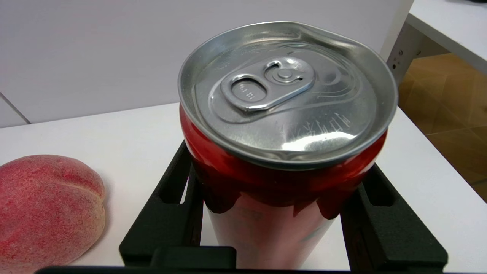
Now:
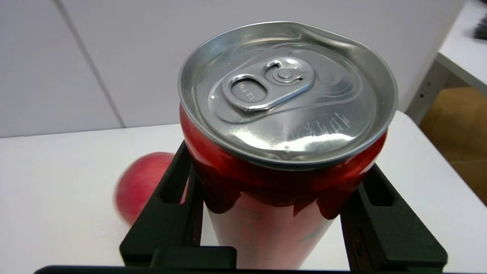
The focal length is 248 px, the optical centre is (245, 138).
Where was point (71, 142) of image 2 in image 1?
out of view
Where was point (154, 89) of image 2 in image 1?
[52, 69]
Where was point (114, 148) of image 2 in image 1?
[10, 152]
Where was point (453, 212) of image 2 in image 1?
[435, 200]
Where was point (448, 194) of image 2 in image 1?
[429, 178]
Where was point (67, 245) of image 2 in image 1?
out of view
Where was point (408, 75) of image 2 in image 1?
[378, 36]
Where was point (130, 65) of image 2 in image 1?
out of view
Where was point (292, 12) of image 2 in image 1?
out of view
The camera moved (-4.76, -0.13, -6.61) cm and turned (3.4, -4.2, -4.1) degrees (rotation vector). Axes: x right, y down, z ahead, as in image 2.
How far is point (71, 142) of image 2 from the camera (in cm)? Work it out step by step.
In image 1: out of view, so can't triangulate
Depth by eye ~ 35.2 cm
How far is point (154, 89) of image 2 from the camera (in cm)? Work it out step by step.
In image 1: (52, 69)
Lens distortion: small
With the camera's turn undone = (52, 69) rotated by (-3.4, 4.2, 4.1) degrees = (87, 76)
Disparity in x = 87 - 154 = -67 px
Pixels from centre = 87 - 245 = -158 px
Depth = (focal length * move right - pixels from centre * move ahead) / disparity = (248 * (-4.76) - (-158) * (-6.61)) / (-67) = (-1180.48 - 1044.38) / (-67) = -2224.86 / (-67) = 33.2 cm
